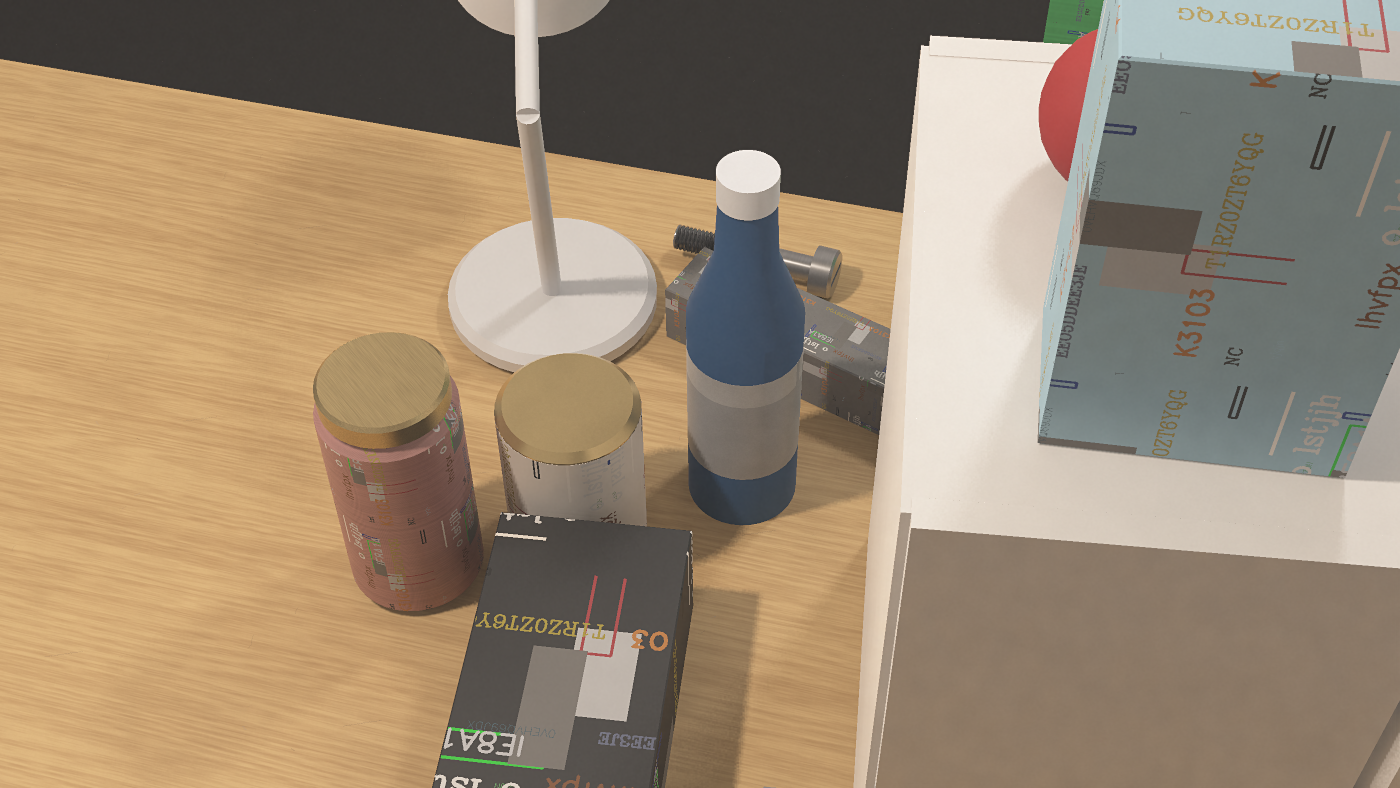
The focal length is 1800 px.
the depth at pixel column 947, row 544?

57.4 centimetres

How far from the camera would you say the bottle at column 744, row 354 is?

88.5 centimetres

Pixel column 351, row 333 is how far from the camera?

108.6 centimetres

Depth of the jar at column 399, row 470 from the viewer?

85.9 centimetres

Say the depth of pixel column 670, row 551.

89.5 centimetres

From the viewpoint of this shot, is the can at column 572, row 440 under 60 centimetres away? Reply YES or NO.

NO

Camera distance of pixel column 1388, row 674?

60.2 centimetres

